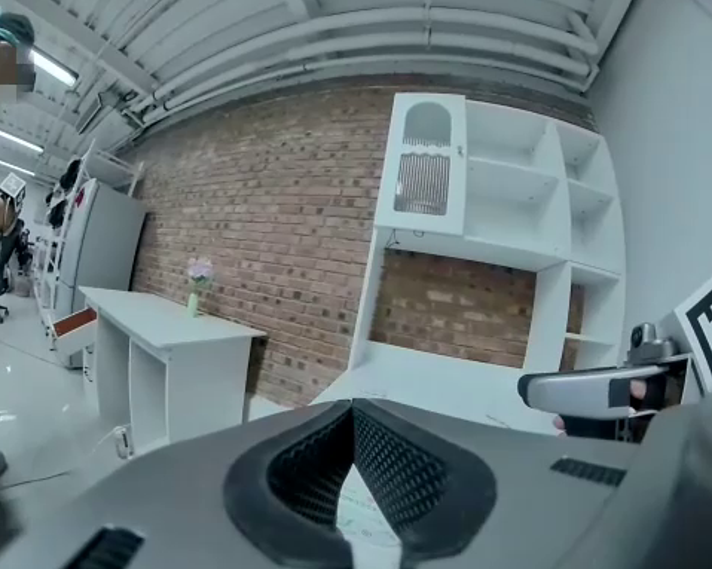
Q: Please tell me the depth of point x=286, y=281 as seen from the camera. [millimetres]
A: 1148
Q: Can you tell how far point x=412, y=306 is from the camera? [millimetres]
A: 1002
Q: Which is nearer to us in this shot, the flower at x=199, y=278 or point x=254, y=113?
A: flower at x=199, y=278
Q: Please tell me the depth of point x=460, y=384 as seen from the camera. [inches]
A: 31.2
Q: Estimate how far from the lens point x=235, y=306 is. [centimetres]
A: 119.4
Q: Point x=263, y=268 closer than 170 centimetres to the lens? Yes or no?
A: yes
